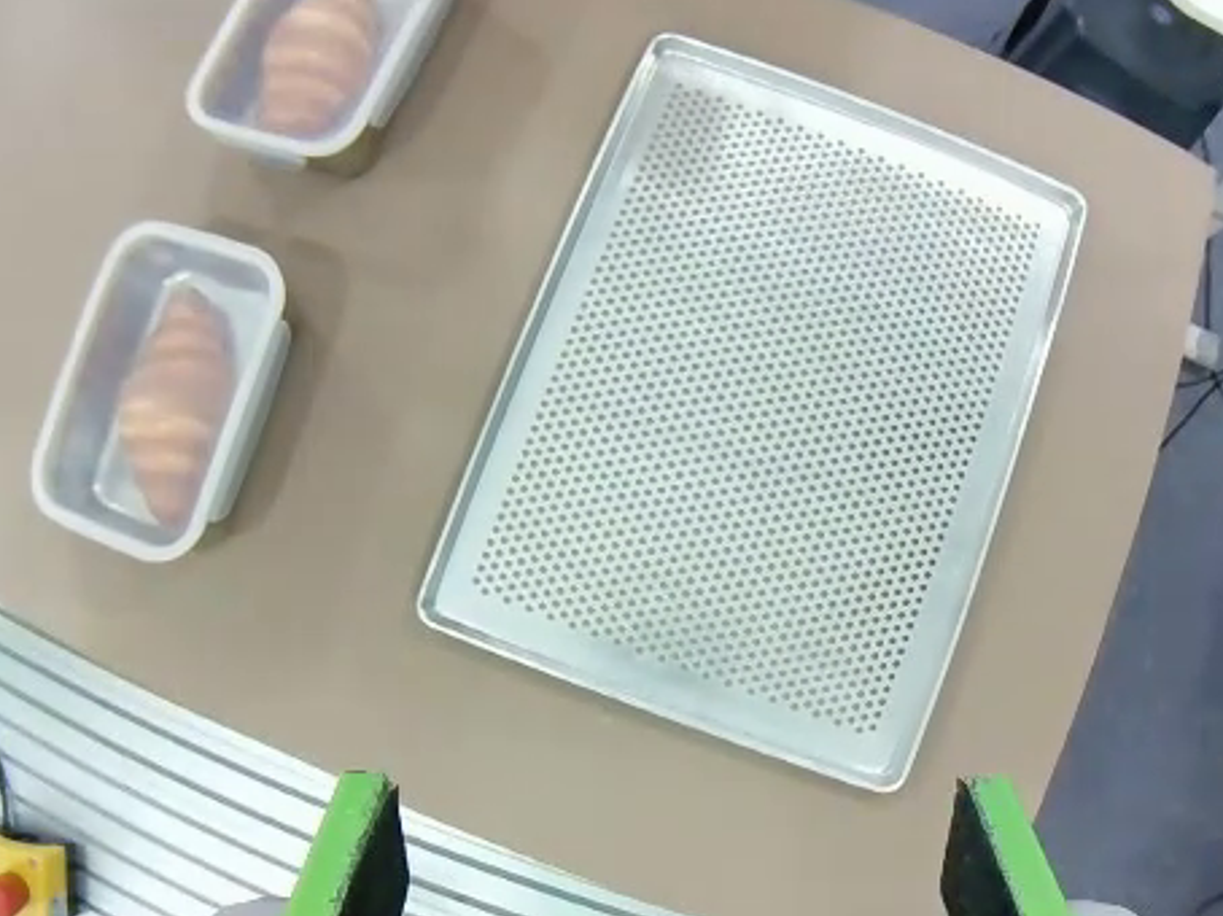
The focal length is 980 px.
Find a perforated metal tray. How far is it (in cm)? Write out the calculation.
Position in the image: (723, 518)
Opposite edges: (529, 319), (1000, 499)
Apparent span = √((1000 − 529)² + (499 − 319)²) = 504 px
True span ≈ 30.8 cm
Depth = focal length × true span ÷ apparent span = 980 × 30.8 ÷ 504 = 59.9 cm
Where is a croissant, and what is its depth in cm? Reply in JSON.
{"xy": [173, 400], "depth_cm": 53.9}
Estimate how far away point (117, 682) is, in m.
0.689
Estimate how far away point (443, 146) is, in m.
0.589
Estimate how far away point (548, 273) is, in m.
0.572
